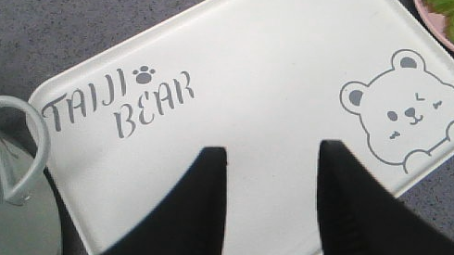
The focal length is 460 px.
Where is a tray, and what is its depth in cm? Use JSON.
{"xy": [303, 55], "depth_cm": 45.8}
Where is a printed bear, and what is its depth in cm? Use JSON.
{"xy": [408, 110], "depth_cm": 43.9}
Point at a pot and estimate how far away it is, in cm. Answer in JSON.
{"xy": [21, 216], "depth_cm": 29.1}
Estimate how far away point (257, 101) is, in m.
0.432
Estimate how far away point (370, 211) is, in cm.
8.3
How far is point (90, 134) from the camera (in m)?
0.409
